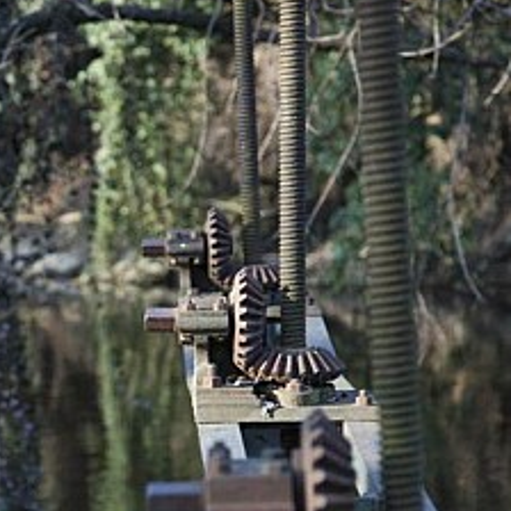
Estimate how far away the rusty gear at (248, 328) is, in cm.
776.8
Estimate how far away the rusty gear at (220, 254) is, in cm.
950.4
